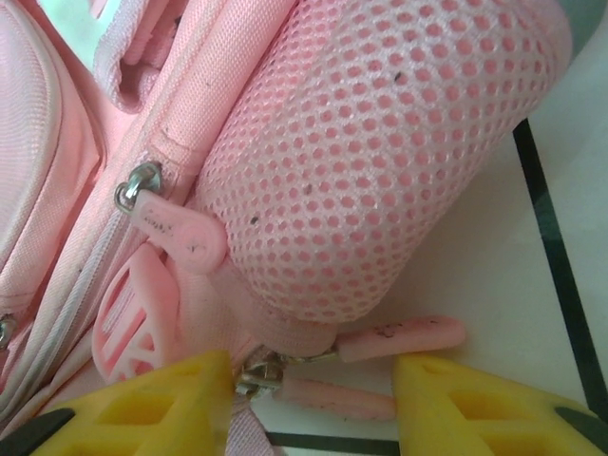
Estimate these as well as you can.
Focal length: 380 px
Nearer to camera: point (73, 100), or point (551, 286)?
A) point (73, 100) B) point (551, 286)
B
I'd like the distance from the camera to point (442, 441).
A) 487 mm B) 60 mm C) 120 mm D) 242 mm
B
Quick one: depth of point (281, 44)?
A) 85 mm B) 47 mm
A
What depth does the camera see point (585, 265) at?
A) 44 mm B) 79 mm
B
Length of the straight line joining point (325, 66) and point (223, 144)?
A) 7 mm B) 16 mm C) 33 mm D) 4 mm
C
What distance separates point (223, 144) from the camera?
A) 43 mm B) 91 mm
B
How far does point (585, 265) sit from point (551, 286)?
8 mm.
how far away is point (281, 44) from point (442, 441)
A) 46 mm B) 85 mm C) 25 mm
B
